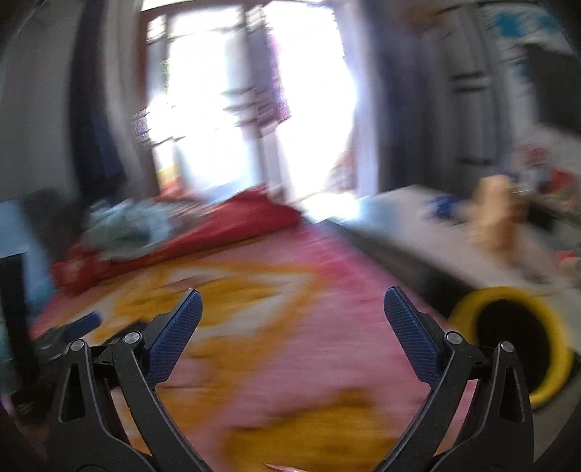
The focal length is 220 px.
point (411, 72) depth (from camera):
5 ft
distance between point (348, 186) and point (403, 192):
6 ft
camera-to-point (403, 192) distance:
4 ft
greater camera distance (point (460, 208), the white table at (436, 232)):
point (460, 208)
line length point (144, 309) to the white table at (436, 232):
3 ft
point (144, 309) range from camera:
1 ft
